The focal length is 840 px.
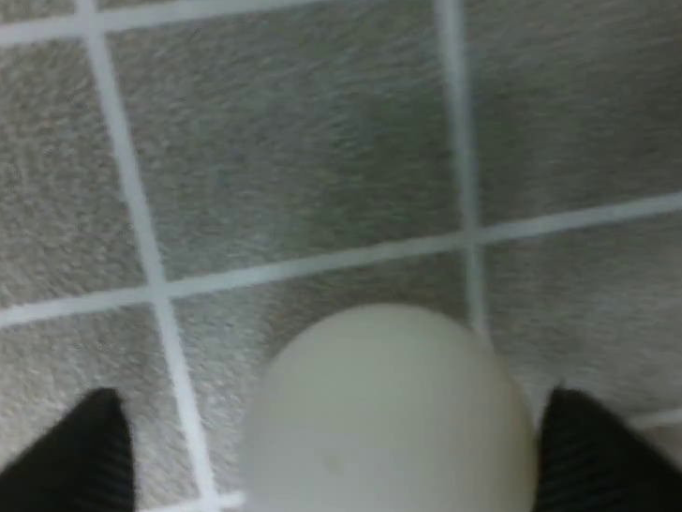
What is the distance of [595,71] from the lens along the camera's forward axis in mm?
115

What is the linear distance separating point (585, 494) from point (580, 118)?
50mm

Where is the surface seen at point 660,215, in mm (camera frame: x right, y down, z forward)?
(47, -6, 125)

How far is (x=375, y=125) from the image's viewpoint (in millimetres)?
114

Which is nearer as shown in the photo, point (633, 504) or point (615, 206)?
point (633, 504)

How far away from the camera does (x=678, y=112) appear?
119mm

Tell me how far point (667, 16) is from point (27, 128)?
0.280 feet

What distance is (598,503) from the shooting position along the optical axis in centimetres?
9.6

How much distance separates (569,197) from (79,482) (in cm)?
7.5

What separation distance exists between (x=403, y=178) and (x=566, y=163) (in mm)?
23

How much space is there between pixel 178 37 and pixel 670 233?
0.076 m

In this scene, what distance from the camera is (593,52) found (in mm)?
114

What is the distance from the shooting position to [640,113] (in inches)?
4.66

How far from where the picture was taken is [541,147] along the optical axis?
0.118 metres

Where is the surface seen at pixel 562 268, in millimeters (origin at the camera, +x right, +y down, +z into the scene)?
(33, 2, 126)

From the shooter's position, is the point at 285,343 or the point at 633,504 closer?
the point at 633,504

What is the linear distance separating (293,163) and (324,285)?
1.9 cm

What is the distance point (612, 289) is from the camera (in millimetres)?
129

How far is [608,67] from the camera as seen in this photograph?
0.115 metres

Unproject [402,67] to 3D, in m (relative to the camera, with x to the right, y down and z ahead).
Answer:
(0.008, -0.025, 0.111)

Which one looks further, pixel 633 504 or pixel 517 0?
pixel 517 0
